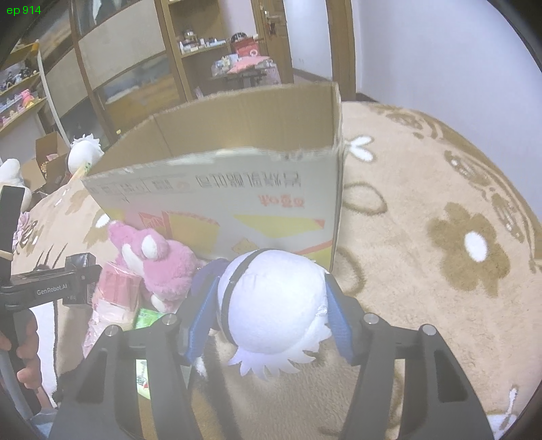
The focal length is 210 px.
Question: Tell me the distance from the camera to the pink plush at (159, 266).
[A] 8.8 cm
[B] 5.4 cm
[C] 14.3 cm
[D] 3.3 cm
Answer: [C] 14.3 cm

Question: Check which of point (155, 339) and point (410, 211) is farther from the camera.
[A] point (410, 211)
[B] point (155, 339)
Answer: [A] point (410, 211)

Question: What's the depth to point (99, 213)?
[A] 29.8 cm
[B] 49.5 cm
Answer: [A] 29.8 cm

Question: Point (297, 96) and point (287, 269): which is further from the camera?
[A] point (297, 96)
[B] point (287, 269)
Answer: [A] point (297, 96)

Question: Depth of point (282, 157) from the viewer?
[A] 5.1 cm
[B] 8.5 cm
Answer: [B] 8.5 cm

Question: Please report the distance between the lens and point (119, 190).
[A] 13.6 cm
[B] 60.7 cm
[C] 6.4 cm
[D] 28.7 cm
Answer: [A] 13.6 cm

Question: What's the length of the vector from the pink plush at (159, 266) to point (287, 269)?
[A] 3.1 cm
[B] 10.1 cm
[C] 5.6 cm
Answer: [B] 10.1 cm

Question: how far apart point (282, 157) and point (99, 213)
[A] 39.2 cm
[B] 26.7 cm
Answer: [A] 39.2 cm

